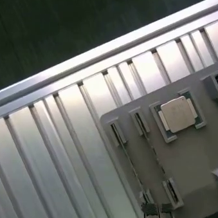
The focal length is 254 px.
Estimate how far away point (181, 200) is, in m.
0.345
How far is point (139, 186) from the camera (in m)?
0.363
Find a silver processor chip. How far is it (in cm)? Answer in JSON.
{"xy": [178, 115], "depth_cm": 35.5}
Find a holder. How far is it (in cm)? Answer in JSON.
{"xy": [132, 153], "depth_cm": 36.5}
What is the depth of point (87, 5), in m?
1.241
